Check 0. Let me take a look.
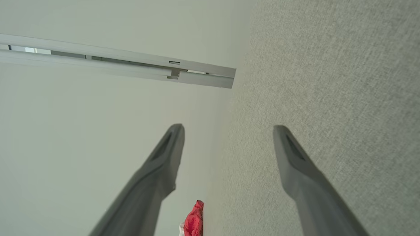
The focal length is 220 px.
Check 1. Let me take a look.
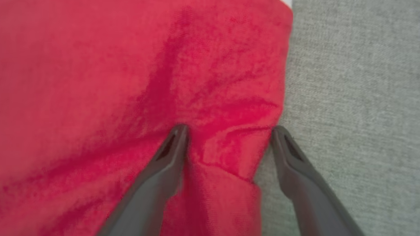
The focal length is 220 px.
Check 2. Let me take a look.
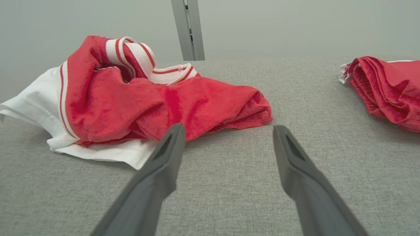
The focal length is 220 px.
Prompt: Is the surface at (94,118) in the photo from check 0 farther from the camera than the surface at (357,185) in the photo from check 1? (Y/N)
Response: Y

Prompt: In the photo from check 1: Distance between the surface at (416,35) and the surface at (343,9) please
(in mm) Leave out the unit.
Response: 37

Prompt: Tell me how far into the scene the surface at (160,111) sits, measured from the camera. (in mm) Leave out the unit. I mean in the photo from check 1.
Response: 100

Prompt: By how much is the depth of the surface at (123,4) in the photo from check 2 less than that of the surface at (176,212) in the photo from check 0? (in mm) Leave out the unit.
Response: 433

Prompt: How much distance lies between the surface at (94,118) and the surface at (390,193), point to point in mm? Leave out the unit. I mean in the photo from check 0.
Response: 846

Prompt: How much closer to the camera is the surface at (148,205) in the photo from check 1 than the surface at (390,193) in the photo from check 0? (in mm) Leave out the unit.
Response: 46

